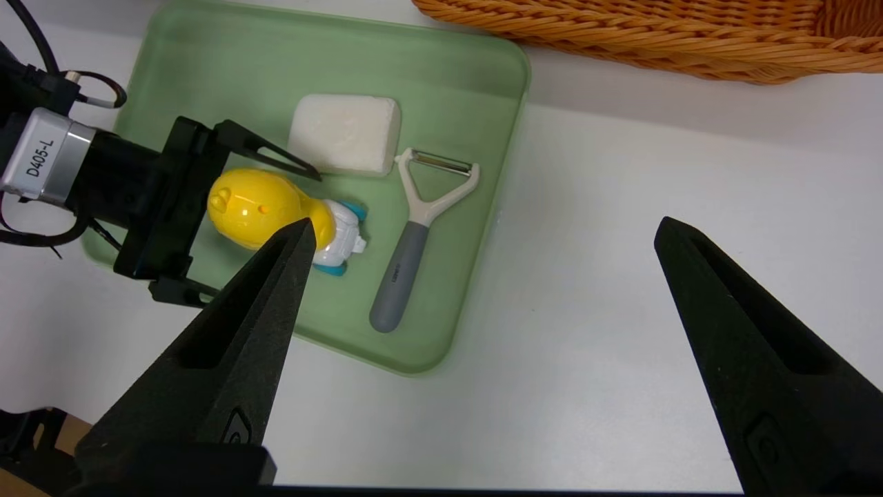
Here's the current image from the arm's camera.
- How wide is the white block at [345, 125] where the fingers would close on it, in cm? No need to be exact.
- 6 cm.
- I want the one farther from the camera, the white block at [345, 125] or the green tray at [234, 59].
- The green tray.
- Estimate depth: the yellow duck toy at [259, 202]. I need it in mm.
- 260 mm.
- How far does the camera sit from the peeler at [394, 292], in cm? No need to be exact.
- 33 cm.
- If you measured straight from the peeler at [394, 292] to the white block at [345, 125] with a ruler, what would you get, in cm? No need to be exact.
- 14 cm.
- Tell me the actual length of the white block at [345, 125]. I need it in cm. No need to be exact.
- 9 cm.
